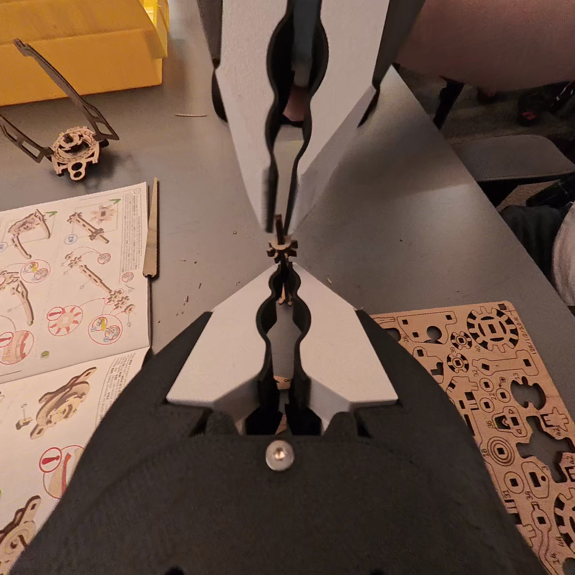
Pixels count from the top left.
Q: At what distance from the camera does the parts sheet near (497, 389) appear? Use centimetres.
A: About 14.2 cm.
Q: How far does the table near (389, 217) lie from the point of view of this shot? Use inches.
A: About 7.9 in.
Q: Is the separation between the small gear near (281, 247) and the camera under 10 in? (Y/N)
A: Y.
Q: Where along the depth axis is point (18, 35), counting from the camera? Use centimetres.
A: About 22.8 cm.
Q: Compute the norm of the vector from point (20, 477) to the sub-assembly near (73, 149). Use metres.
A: About 0.253 m.
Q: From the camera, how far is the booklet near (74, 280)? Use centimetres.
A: About 18.0 cm.
